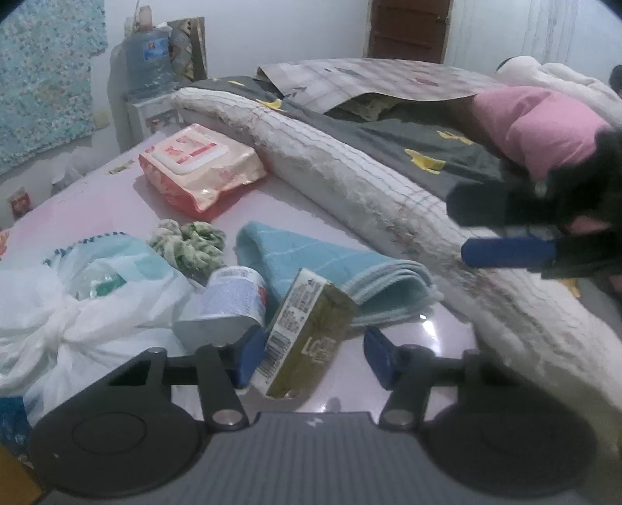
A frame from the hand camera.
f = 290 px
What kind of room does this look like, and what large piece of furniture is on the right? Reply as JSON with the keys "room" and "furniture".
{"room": "bedroom", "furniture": "bed"}

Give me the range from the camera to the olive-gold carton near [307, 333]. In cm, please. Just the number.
14.4

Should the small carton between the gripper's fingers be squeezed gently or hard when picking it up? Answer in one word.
Gently

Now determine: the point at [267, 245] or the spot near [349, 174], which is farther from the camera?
spot near [349, 174]

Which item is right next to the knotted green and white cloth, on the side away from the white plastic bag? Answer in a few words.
The folded light blue towel

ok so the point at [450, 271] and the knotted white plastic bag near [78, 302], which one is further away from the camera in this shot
point at [450, 271]

